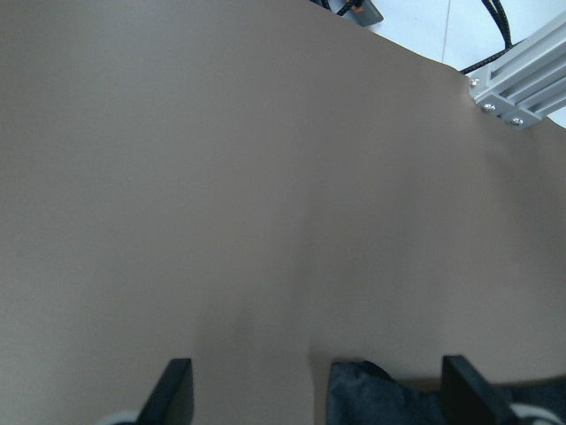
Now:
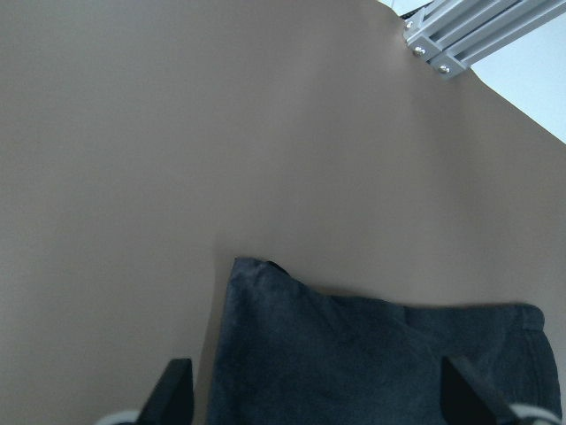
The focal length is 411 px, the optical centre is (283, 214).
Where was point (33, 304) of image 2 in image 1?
out of view
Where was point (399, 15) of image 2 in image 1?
[460, 70]
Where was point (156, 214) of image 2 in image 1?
[249, 331]
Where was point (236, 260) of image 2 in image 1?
[332, 367]
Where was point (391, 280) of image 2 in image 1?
[495, 364]
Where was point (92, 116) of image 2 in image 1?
[177, 237]
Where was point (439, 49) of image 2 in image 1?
[511, 104]
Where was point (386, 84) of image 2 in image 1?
[457, 146]
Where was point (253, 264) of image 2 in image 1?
[352, 373]
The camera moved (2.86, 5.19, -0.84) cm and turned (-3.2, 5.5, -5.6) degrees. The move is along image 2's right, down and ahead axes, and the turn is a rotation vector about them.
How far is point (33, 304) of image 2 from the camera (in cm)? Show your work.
Same point in image 1: out of view, so can't triangulate
Estimated depth ≈ 20.9 cm
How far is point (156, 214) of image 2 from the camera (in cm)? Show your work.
Same point in image 1: (249, 331)
Lens distortion: small
Corrected for the turn = (249, 331) rotated by (3.2, -5.5, 5.6) degrees = (199, 302)
Shift in y = 302 - 214 = 88 px
Pixels from centre = 302 - 214 = 88 px
Depth = (focal length * move down - pixels from centre * move ahead) / shift = (411 * 5.19 - 88 * (-0.84)) / 88 = (2133.09 - (-73.92)) / 88 = 2207.01 / 88 = 25.1 cm
